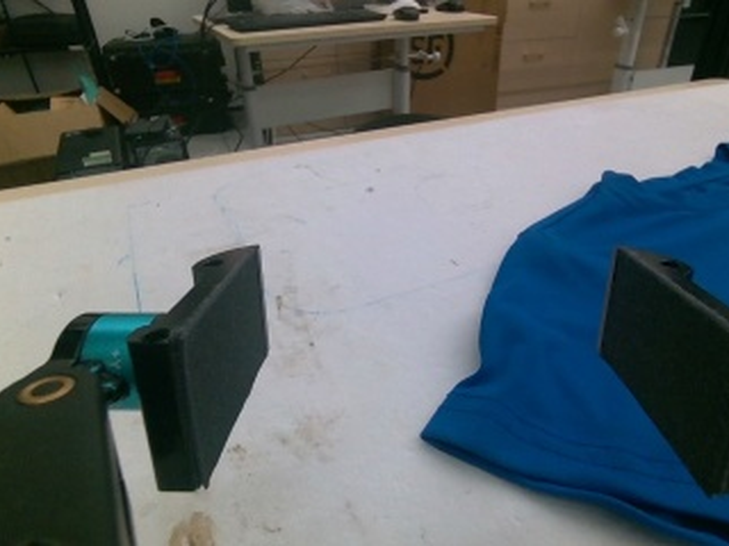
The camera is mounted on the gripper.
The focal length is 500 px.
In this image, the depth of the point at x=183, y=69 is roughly 2.28 m.
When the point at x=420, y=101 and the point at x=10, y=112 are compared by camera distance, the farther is the point at x=420, y=101.
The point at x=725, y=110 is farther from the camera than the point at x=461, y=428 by 0.31 m.
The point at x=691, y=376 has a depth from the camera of 0.08 m.
